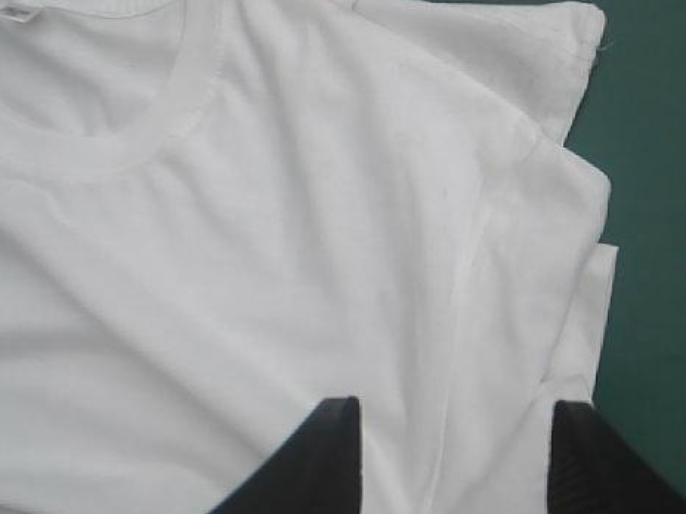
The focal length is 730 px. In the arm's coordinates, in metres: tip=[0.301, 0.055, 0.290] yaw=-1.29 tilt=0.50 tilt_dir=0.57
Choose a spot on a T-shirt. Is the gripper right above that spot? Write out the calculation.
T-shirt: pixel (268, 194)
Going straight down, the gripper lands at: (516, 386)
Gap right in the image ≈ -0.118 m
Gap up in the image ≈ 0.087 m
Image right, in the arm's axes = (cos(yaw), sin(yaw)) = (cos(-1.29), sin(-1.29)) = (0.277, -0.961)
Image up, in the arm's axes = (-sin(yaw), cos(yaw)) = (0.961, 0.277)
Move = gap right × image right + gap up × image up = -0.118 × (0.277, -0.961) + 0.087 × (0.961, 0.277) = (0.051, 0.137) m
New position = tip + move = (0.301, 0.055) + (0.051, 0.137) = (0.352, 0.192) m
Distance to move = √(0.051² + 0.137²) = 0.146 m
Lined up (within 0.02 m)? 0.146 ≥ 0.02, so no
